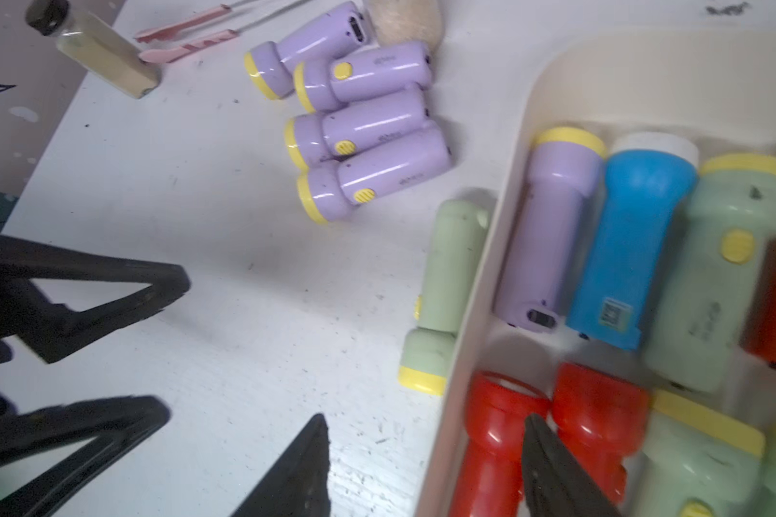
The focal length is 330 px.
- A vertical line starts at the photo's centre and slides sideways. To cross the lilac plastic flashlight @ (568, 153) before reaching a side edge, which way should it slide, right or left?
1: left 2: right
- 2
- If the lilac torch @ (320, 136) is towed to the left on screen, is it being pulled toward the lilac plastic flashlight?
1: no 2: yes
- 1
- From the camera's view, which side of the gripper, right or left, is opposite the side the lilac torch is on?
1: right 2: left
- 1
